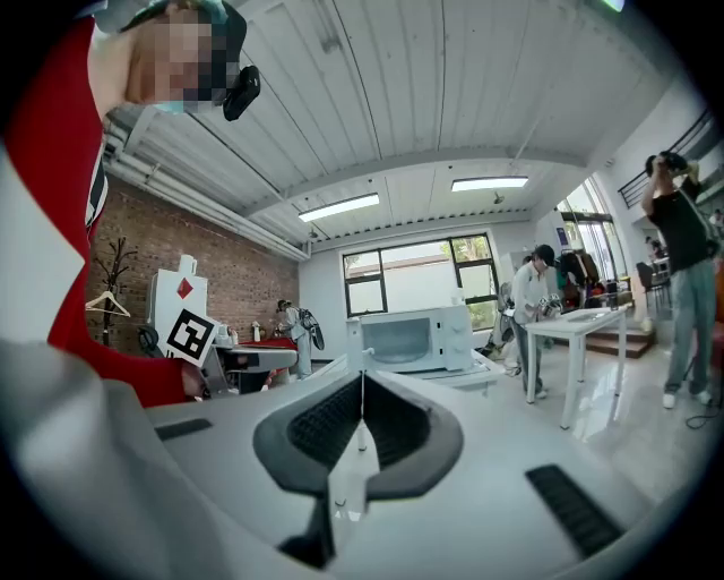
* **3D distance between the surface at (x=292, y=276) and the surface at (x=292, y=206) (meters):** 1.73
* **the surface at (x=263, y=322) vs the surface at (x=222, y=263) nearer:** surface at (x=222, y=263)
* **microwave pixel:** (x=413, y=337)
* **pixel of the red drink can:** Can't see any red drink can.
